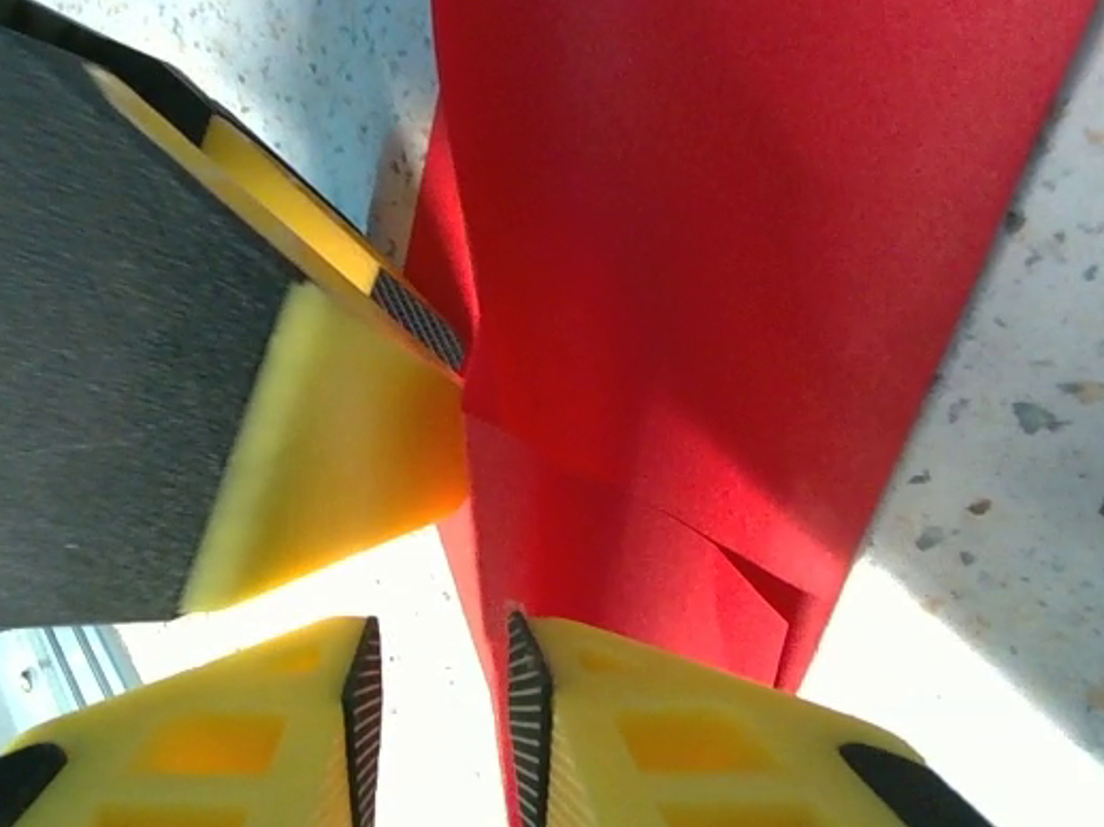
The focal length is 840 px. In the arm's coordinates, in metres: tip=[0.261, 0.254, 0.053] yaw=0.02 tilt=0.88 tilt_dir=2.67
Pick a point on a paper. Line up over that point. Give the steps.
Paper: at (729, 148)
Going straight down, the gripper lands at: (671, 559)
Offset right in the image ≈ 0.008 m
Offset up in the image ≈ 0.060 m
Image right, in the arm's axes = (cos(yaw), sin(yaw)) = (cos(0.02), sin(0.02)) = (1.000, 0.020)
Image up, in the arm's axes = (-sin(yaw), cos(yaw)) = (-0.020, 1.000)
Move = offset right * image right + offset up * image up = 0.008 * (1.000, 0.020) + 0.060 * (-0.020, 1.000) = (0.007, 0.060) m
New position = tip + move = (0.261, 0.254) + (0.007, 0.060) = (0.268, 0.314) m
Length of the move = sqrt(0.007^2 + 0.060^2) = 0.060 m
Lined up before the move (within 0.02 m)? 0.060 >= 0.02, so no
